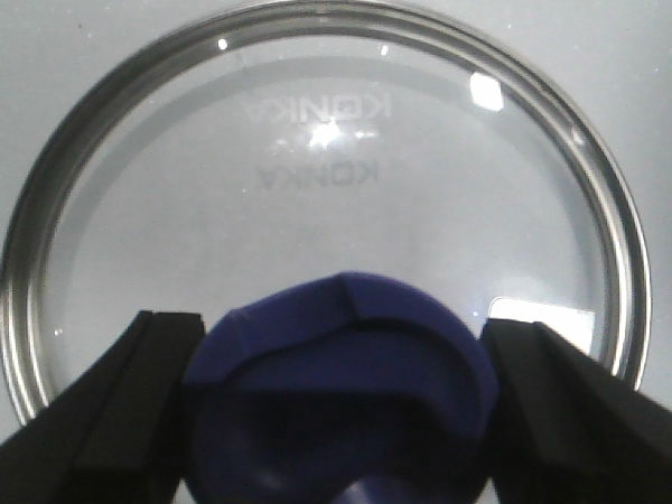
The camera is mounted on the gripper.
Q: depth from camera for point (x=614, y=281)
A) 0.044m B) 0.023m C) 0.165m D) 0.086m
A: C
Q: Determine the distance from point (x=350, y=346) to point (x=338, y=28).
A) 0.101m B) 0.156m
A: A
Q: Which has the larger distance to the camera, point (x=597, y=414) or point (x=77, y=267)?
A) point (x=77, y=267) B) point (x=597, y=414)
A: A
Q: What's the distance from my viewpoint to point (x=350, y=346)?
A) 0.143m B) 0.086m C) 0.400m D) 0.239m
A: B
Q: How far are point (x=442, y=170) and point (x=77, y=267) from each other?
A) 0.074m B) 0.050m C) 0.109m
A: C
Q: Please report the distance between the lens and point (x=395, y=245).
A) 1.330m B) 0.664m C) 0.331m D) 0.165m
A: D
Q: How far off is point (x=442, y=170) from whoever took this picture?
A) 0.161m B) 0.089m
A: A
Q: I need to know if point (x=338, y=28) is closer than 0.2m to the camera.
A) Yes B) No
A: A
